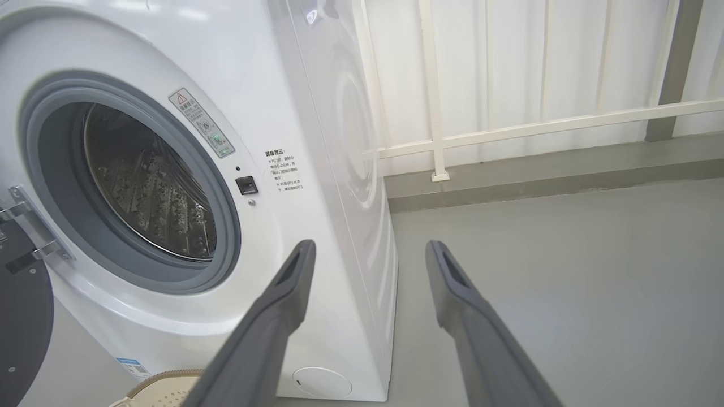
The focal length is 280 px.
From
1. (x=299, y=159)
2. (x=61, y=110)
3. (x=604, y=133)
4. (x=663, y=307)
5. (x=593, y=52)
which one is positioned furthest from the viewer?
(x=604, y=133)

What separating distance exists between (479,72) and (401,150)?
0.39 metres

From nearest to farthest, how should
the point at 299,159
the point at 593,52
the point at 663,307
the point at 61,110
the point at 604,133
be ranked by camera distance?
the point at 299,159 < the point at 61,110 < the point at 663,307 < the point at 593,52 < the point at 604,133

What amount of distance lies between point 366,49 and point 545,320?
0.96m

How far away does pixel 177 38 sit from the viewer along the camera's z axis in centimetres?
24.7

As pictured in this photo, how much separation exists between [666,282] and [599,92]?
686 millimetres

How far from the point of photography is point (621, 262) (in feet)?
2.18

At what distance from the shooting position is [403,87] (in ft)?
3.37

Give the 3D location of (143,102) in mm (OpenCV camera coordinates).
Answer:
(-243, -111, 300)

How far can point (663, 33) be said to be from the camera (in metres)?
0.85

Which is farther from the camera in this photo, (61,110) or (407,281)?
(407,281)

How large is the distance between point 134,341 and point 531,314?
81.6 cm

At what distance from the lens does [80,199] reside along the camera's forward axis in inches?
17.14

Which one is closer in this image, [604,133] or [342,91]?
[342,91]

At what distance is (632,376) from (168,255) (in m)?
0.85

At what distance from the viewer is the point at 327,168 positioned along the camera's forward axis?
1.062 ft

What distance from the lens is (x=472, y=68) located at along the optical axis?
0.98 metres

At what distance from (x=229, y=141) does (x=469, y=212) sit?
2.986 ft

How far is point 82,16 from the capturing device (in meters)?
0.25

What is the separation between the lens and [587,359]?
491 millimetres

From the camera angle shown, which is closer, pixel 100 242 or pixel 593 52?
pixel 100 242

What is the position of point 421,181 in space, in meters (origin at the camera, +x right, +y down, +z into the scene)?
(0.244, -0.085, 1.162)

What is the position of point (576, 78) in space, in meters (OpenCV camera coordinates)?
(0.750, -0.435, 0.949)
